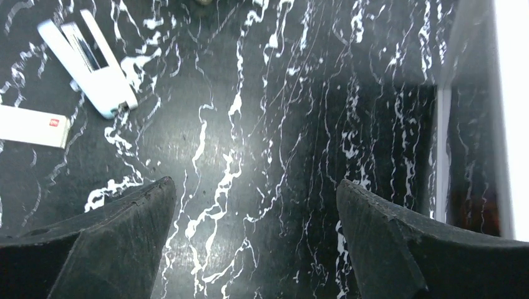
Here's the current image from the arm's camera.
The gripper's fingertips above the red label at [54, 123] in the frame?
No.
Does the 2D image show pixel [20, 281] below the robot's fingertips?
Yes.
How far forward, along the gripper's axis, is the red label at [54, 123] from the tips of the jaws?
4.2 in along the approach axis.
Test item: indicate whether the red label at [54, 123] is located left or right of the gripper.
Confirmed: left.
